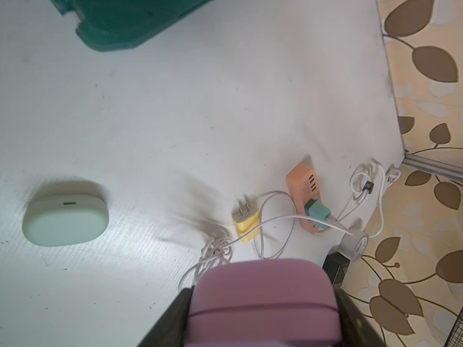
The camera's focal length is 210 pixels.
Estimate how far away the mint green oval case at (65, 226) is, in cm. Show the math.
Physical size ≈ 4.4 cm
Opposite edges: (64, 194), (66, 245)
Apparent size = √((66 − 64)² + (245 − 194)²) = 51 px
Distance = focal length × physical size ÷ apparent size = 210 × 4.4 ÷ 51 = 18.1 cm
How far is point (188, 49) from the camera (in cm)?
22.3
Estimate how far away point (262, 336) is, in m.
0.071
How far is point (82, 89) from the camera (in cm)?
18.2
